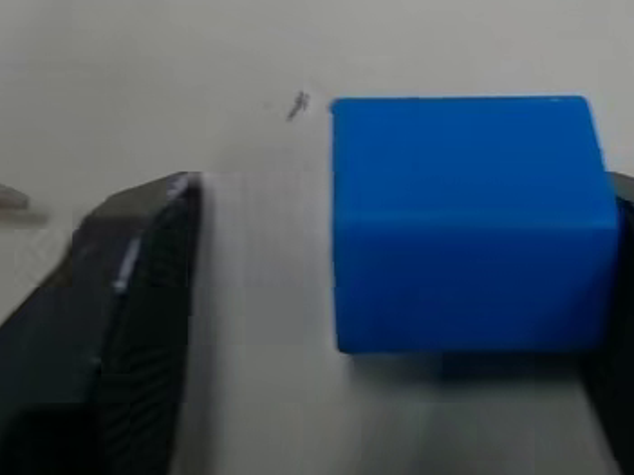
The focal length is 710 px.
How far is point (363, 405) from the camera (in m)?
0.086
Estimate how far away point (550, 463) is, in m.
0.080
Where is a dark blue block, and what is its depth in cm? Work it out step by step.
Position in the image: (470, 223)
Edges: (333, 224), (618, 224)
Span in the image = 618 - 333 = 285 px
Actual span ≈ 3.0 cm
Depth = focal length × actual span / span in the image = 710 × 3.0 / 285 = 7.5 cm
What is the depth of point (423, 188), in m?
0.077
